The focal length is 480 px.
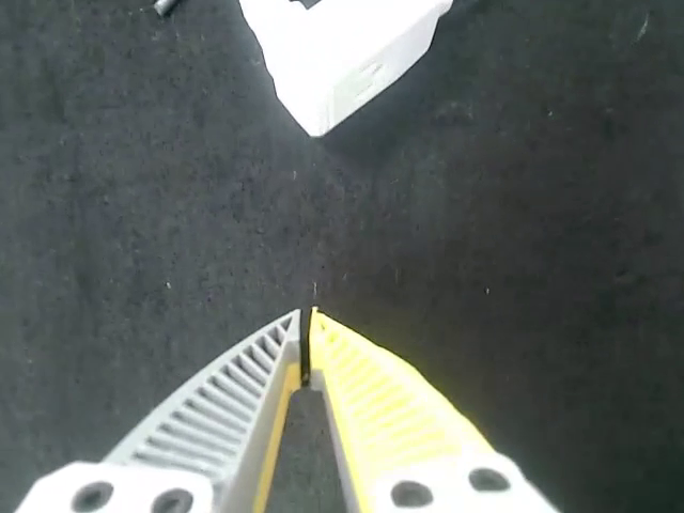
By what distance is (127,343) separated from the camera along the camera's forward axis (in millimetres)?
149

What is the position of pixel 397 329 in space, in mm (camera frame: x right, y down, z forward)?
(20, 24, 146)

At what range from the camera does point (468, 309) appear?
146 millimetres

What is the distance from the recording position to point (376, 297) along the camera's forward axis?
147mm

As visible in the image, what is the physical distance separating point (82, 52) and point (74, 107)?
0.019m

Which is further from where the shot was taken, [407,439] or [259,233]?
[259,233]

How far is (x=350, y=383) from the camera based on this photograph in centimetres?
10.4

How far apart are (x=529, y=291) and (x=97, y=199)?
136 mm

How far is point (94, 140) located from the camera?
0.157 meters

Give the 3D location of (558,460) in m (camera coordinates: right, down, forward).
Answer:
(0.065, 0.060, 0.140)

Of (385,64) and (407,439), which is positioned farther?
(385,64)

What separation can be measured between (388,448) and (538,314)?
80 mm

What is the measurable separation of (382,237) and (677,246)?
0.087 meters

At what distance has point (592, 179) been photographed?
0.485 ft

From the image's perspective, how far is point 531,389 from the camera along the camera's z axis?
14.3 cm

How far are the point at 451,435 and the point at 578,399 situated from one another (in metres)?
0.077

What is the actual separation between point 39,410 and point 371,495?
12.1 centimetres

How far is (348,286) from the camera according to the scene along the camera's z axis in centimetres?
14.8

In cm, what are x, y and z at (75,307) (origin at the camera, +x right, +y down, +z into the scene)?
(-7.9, 1.8, 15.1)

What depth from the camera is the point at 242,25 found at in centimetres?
15.8

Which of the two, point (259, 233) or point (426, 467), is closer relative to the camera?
point (426, 467)
